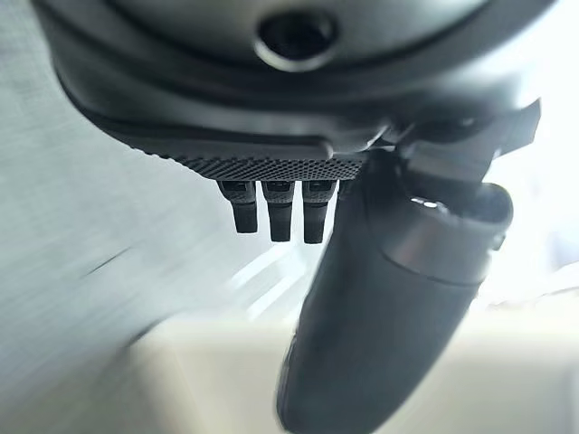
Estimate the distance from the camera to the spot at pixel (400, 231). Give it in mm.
Somewhere near 63 mm.

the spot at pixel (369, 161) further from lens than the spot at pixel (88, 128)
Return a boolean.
False

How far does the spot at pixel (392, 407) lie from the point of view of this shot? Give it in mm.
Estimated at 81 mm.

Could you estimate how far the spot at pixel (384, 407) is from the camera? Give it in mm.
The spot at pixel (384, 407) sits about 81 mm away.

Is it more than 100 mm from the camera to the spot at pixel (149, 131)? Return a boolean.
False

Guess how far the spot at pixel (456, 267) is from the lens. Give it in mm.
Somewhere near 63 mm.

